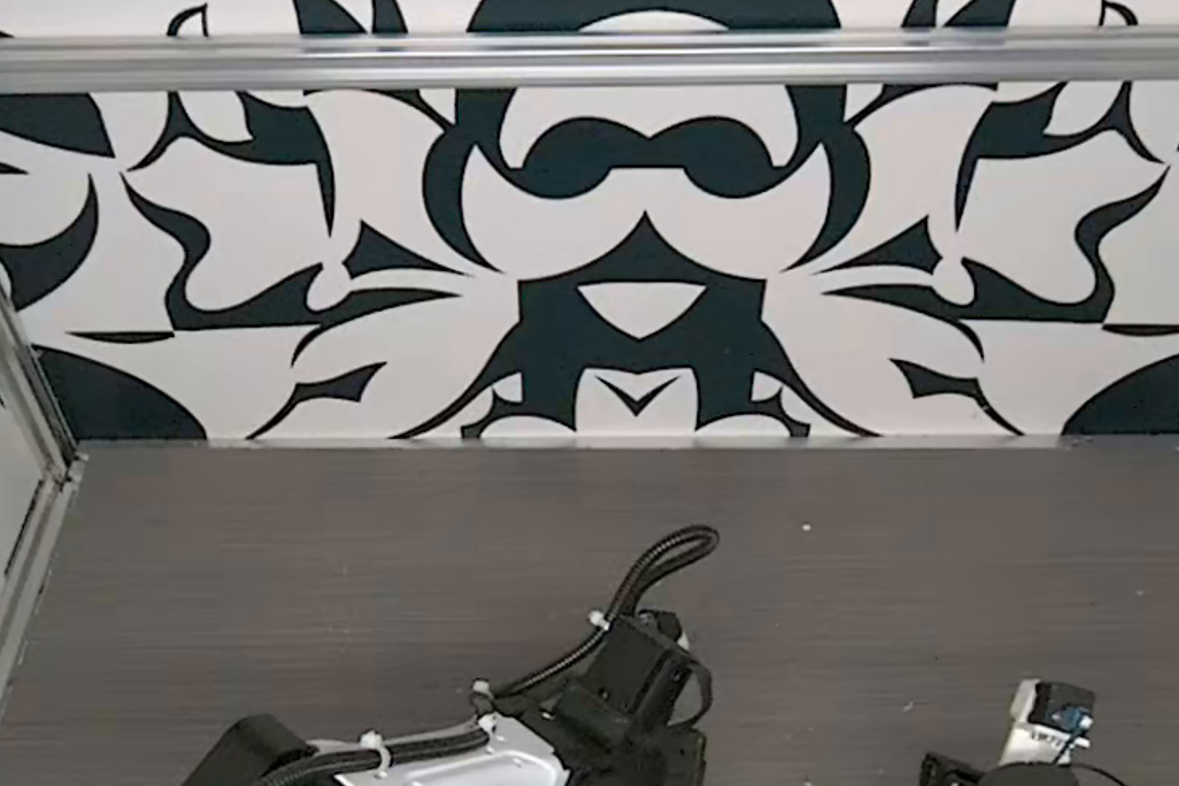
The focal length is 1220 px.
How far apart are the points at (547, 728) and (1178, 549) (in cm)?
81.1
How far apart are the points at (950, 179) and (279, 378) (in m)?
0.662
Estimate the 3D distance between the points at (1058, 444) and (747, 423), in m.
0.333
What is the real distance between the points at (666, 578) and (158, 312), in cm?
60.9
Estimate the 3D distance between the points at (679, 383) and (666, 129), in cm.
27.9
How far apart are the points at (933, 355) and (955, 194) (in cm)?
18.1
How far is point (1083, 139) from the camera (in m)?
1.042
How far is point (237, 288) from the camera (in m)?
1.148
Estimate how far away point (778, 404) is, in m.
1.259
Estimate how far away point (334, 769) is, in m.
0.551
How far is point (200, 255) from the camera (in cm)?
112.1
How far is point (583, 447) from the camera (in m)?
1.277
